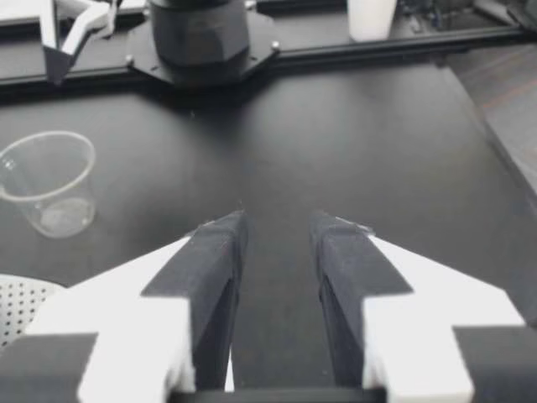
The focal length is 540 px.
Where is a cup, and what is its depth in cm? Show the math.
Position in the image: (45, 167)
Opposite edges: (47, 132), (47, 236)
Apparent span = 236 - 132 = 104 px
Actual span ≈ 9.8 cm
Depth = focal length × actual span / apparent span = 540 × 9.8 / 104 = 50.9 cm
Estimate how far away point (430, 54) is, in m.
0.709
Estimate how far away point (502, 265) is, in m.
0.467
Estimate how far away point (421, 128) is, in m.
0.599
